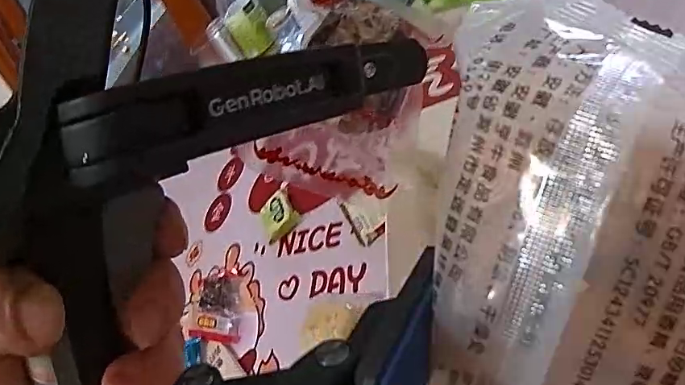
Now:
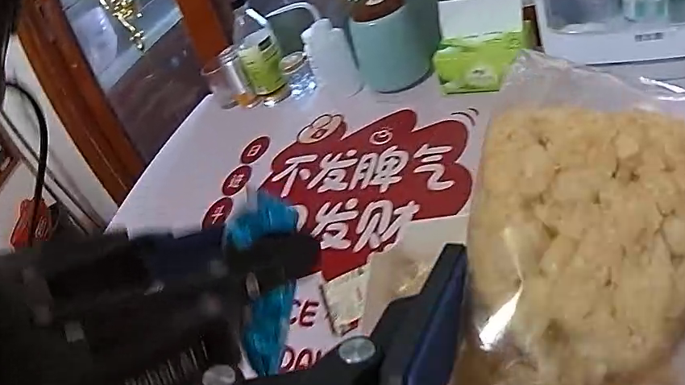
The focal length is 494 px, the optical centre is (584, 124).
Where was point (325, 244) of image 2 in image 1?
[339, 169]
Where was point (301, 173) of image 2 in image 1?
hidden
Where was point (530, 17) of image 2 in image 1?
out of view
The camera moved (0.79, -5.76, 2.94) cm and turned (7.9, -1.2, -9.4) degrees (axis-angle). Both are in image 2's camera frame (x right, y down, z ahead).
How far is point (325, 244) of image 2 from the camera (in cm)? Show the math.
Same point in image 1: (339, 169)
Lens distortion: too large to triangulate
Estimated depth ≈ 48.9 cm
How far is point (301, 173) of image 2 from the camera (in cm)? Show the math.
Same point in image 1: hidden, so can't triangulate
Estimated depth ≈ 58.8 cm
